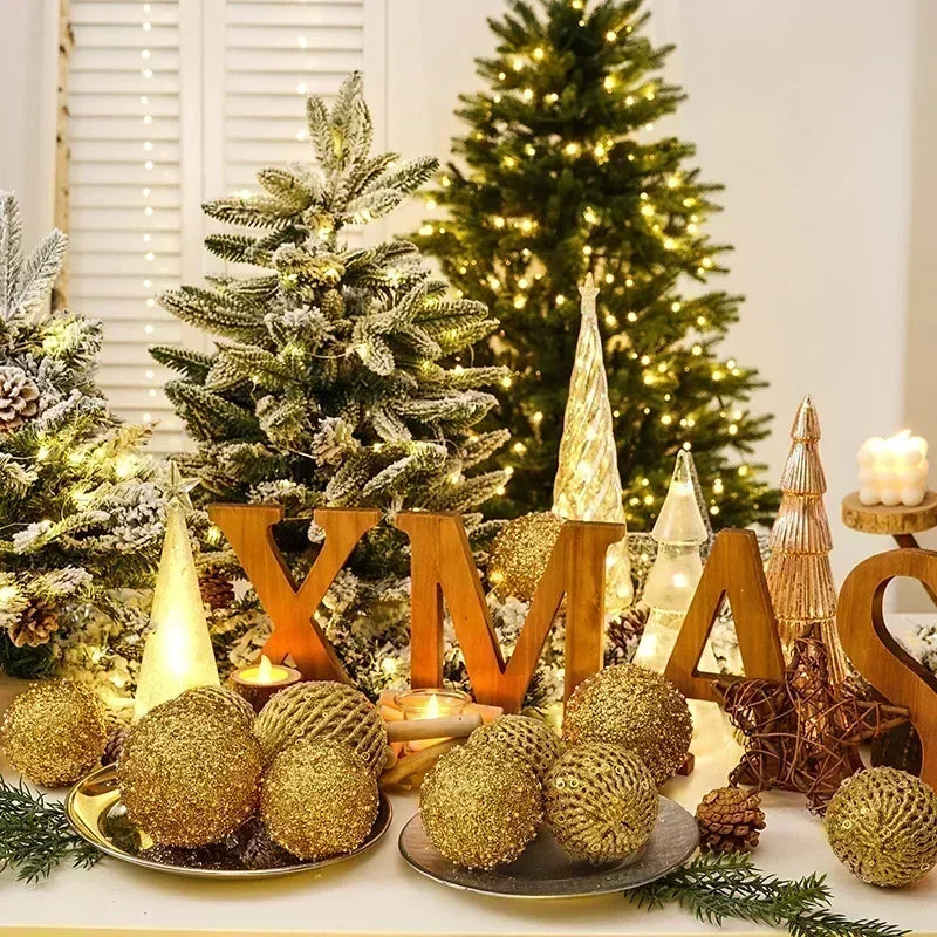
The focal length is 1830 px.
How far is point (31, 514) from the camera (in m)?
1.370
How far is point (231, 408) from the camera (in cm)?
151.2
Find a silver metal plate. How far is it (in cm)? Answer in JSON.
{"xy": [559, 864], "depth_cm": 114.1}
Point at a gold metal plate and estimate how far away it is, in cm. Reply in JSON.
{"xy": [134, 842], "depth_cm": 116.2}
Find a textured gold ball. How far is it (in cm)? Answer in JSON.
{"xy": [190, 772], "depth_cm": 112.1}
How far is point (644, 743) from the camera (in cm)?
122.8
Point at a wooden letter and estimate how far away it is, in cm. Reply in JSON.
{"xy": [473, 617], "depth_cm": 132.7}
